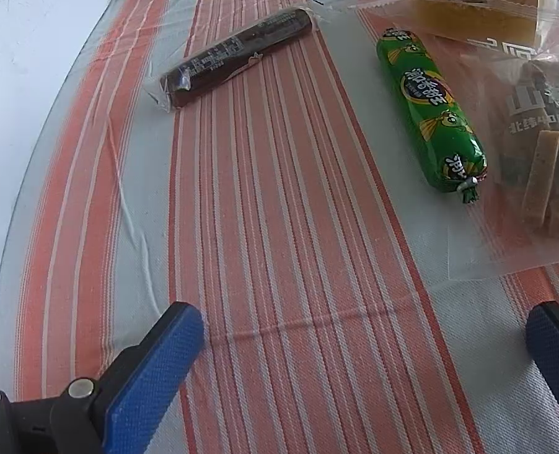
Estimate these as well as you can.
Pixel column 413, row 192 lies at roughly 0.135 meters from the camera.
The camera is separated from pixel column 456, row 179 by 0.118 meters.
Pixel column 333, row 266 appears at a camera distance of 0.126 meters.
